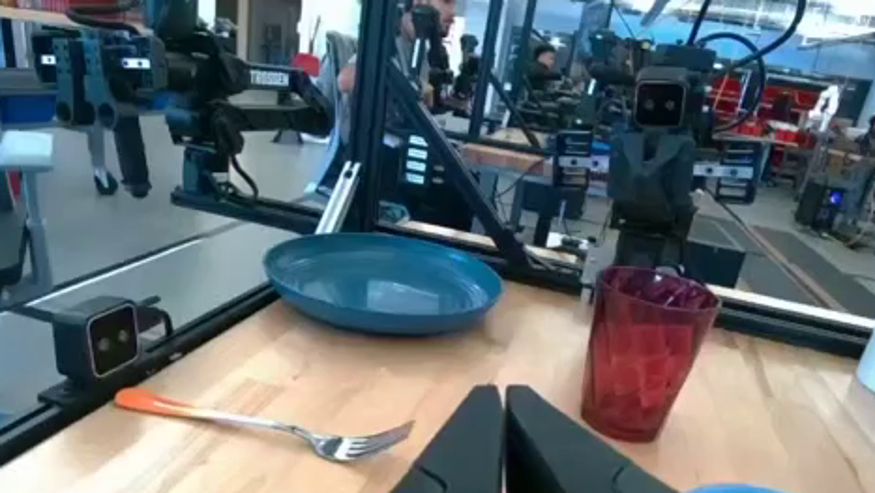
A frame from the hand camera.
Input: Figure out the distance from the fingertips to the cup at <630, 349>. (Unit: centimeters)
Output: 34.3 cm
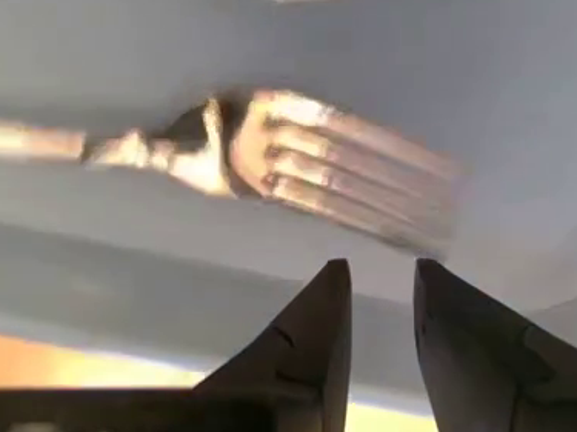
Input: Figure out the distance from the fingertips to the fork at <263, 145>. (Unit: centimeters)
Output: 4.3 cm
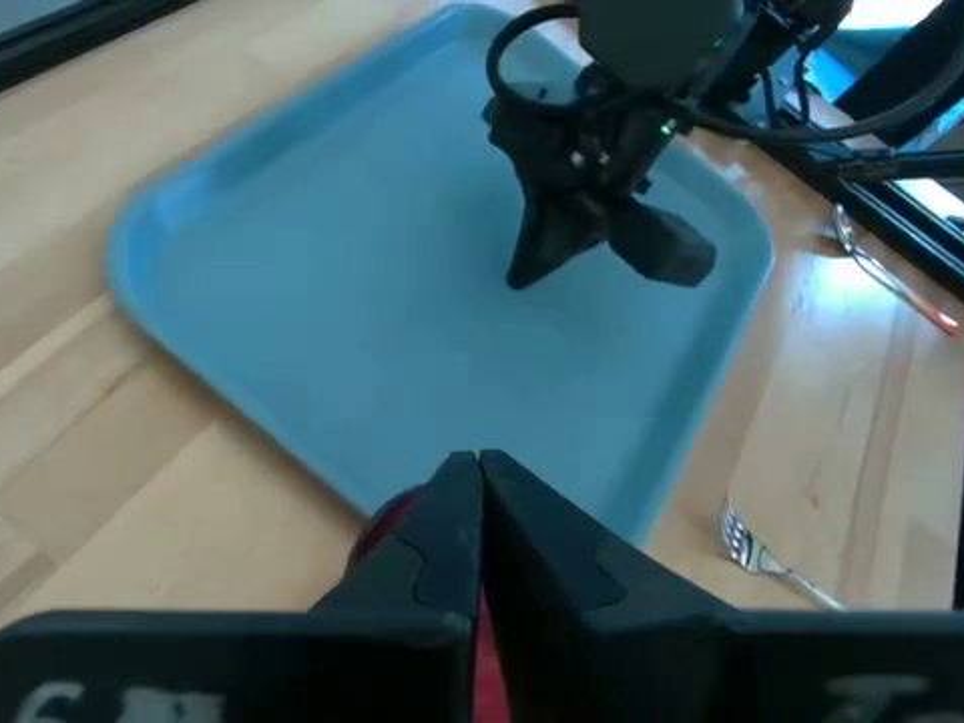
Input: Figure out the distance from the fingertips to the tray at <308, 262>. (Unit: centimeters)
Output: 32.4 cm
